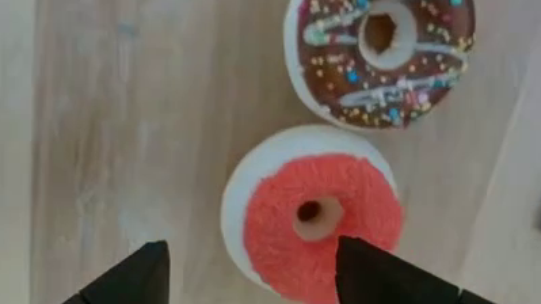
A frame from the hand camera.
Input: Operator check: the tiny red donut at pixel x=313, y=212 left or right of TCP?
Output: right
Input: Up or down relative to the camera picture to get the arm pointing at the tiny brown sprinkled donut at pixel x=388, y=30?
Output: up
Input: By how much, and which way, is the tiny brown sprinkled donut at pixel x=388, y=30 off to the side of the gripper?
Output: 1.5 inches to the right
Input: Approach-axis distance from fingertips to the tiny red donut at pixel x=313, y=212, please.
Output: 0.7 inches
Input: Depth estimate for the tiny brown sprinkled donut at pixel x=388, y=30, please.
Output: 4.6 inches
